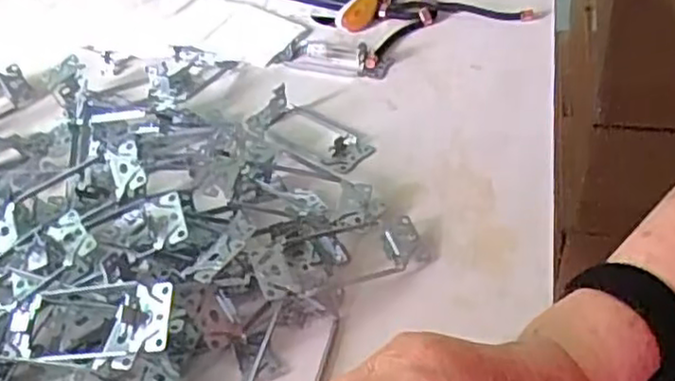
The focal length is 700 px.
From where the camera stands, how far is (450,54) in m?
0.573

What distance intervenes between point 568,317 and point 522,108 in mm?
224

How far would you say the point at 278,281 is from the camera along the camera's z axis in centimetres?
38.3

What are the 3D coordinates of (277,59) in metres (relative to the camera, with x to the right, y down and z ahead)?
(-0.051, -0.112, 0.600)

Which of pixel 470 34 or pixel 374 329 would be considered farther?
pixel 470 34

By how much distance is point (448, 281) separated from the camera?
41.0 cm

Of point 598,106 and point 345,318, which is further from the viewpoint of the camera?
point 598,106

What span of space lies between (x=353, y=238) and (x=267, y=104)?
16.5 centimetres

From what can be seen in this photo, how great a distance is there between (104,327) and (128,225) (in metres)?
0.072

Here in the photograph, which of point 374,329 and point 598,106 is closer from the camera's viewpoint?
point 374,329

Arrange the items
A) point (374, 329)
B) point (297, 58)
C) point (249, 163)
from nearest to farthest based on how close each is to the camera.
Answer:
1. point (374, 329)
2. point (249, 163)
3. point (297, 58)

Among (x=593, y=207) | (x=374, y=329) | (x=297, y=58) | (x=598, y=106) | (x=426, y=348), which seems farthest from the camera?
(x=593, y=207)

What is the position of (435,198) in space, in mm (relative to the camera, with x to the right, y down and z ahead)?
(63, 5, 457)

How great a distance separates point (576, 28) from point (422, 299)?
863 mm

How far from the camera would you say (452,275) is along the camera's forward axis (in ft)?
1.352

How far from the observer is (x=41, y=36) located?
700 millimetres

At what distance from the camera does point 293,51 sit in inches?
23.47

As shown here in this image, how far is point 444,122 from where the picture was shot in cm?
51.3

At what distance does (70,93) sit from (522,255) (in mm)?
382

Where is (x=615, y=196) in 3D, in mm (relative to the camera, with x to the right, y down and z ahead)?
(393, 9, 995)

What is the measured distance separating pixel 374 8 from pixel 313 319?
32.8 cm

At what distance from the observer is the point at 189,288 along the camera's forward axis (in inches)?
14.86

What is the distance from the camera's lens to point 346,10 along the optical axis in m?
0.619
